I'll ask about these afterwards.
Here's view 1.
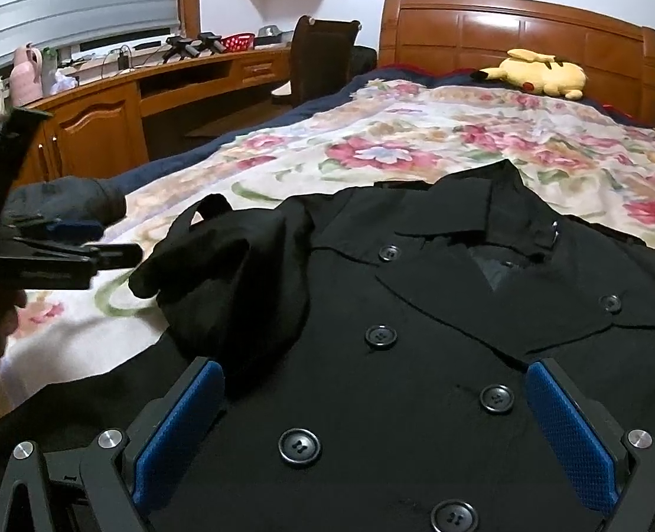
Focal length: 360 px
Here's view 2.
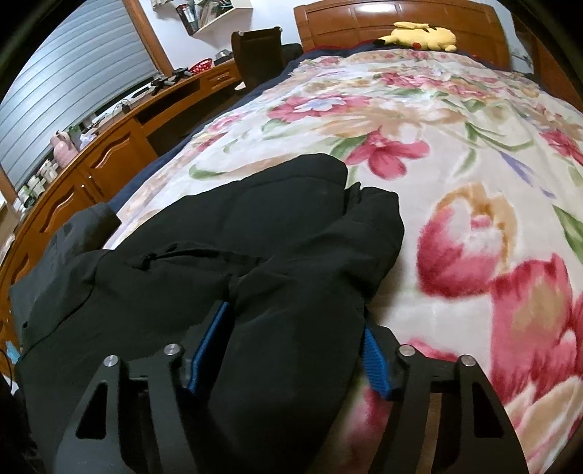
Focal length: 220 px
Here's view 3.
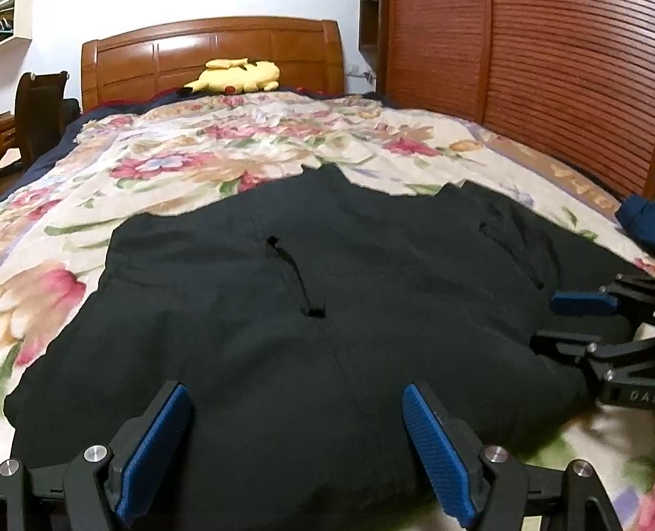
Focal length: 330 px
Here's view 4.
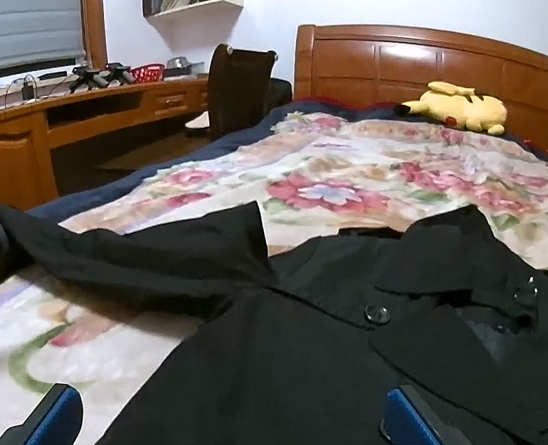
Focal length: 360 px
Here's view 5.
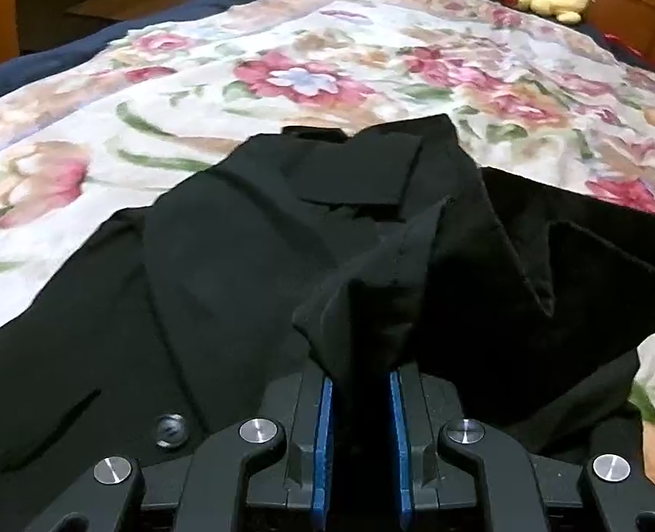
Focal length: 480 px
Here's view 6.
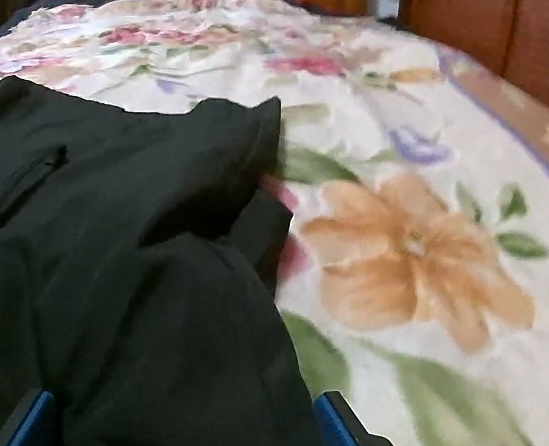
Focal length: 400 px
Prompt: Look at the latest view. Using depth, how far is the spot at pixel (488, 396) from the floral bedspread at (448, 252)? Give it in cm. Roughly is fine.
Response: Just about 10 cm.

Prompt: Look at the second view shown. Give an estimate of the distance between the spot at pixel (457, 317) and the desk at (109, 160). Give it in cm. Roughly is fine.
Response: Best guess: 123 cm.

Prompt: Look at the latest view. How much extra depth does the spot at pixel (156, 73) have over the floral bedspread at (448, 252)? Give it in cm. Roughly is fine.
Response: Around 26 cm deeper.

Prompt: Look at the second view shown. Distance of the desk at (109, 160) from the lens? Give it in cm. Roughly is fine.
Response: Depth: 75 cm.

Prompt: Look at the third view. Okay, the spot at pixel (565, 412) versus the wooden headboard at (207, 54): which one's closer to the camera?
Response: The spot at pixel (565, 412) is closer.

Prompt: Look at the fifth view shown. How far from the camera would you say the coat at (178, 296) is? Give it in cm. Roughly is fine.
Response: Approximately 33 cm.

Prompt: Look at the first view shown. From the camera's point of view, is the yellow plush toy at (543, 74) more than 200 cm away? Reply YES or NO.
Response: NO.

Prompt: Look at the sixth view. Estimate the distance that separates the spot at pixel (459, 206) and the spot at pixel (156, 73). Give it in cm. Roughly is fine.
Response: approx 40 cm

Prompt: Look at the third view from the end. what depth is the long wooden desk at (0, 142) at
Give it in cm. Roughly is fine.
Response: 89 cm, roughly.

